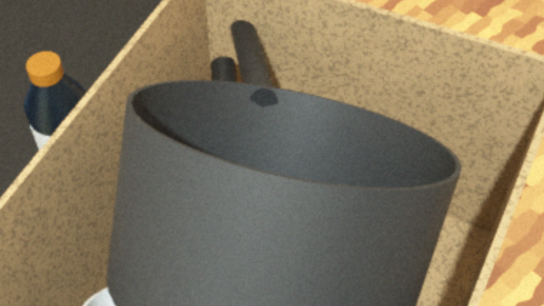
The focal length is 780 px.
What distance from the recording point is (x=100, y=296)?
54.6 cm

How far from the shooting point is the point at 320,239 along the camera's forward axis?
1.280ft

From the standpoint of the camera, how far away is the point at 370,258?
40.4 cm

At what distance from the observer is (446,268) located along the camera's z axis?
72.4cm

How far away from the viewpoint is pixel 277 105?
569 millimetres

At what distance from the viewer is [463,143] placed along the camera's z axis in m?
0.68

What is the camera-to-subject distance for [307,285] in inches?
15.67
